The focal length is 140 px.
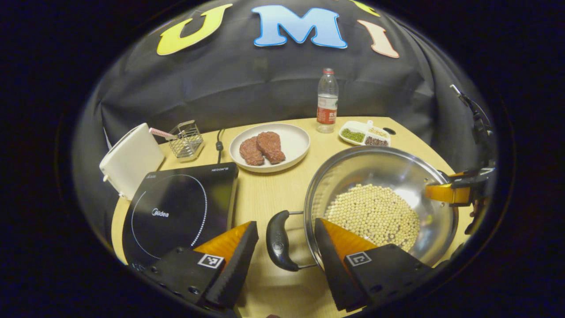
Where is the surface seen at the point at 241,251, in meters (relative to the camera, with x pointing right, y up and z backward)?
(-0.031, -0.078, -0.082)

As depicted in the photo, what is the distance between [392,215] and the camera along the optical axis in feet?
0.548

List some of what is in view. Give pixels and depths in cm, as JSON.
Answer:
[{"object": "black cooktop", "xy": [176, 212], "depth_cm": 16.5}]

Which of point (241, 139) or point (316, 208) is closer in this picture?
point (316, 208)

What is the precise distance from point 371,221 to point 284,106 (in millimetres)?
490

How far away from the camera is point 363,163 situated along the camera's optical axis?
0.223 meters

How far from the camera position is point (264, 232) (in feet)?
0.637

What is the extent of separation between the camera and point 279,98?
47.1cm

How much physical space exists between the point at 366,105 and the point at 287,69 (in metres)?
0.371

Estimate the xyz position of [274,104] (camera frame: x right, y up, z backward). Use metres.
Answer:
(-0.028, 0.234, -0.487)

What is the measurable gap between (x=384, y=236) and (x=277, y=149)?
0.313 metres

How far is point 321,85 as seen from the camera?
1.134 ft

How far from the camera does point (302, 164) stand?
1.065ft

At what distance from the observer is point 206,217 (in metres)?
0.164

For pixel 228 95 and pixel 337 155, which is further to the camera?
pixel 228 95

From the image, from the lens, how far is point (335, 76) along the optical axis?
40.5 cm

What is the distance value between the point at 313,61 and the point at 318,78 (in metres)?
0.081

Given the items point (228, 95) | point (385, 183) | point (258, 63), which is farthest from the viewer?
point (228, 95)
